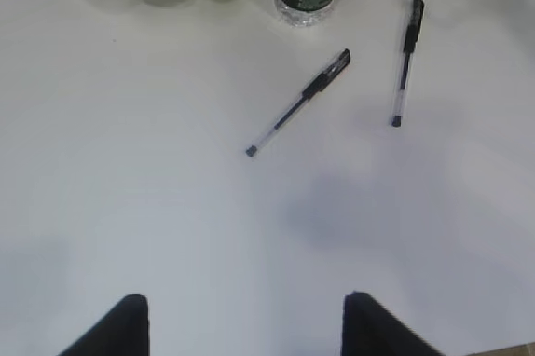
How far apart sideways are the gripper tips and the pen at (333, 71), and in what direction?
Right by 90 millimetres
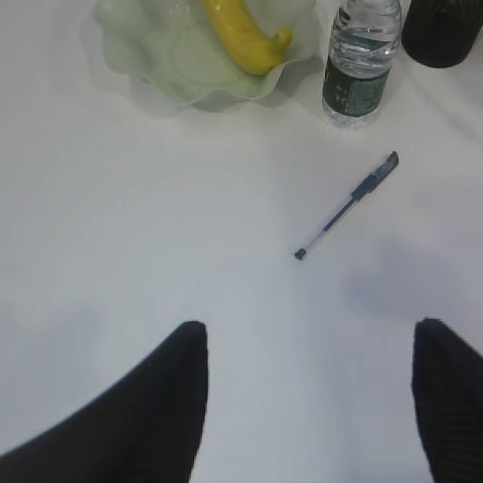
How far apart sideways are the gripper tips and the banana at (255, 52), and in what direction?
Left by 50 millimetres
